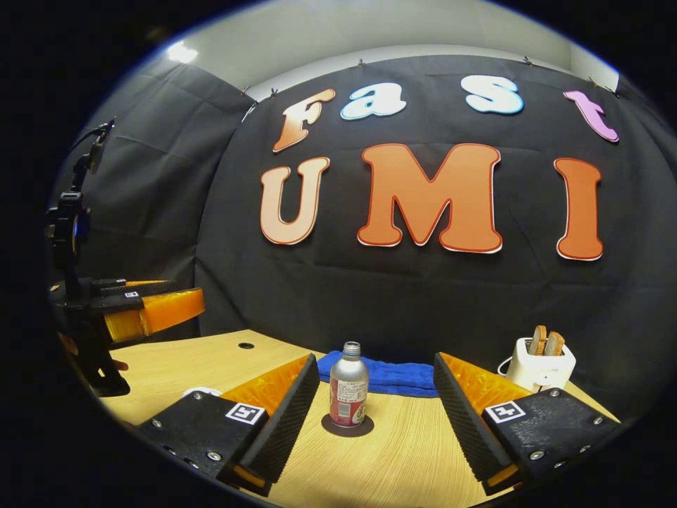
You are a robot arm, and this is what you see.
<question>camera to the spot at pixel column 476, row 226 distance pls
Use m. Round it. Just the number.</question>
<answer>0.43</answer>
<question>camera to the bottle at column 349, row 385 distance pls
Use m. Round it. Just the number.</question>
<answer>0.27</answer>
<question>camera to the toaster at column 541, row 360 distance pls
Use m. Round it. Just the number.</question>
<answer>0.21</answer>
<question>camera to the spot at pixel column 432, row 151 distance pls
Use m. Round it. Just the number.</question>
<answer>0.49</answer>
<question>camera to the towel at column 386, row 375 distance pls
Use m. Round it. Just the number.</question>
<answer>0.43</answer>
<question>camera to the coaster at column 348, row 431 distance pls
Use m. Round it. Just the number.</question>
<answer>0.27</answer>
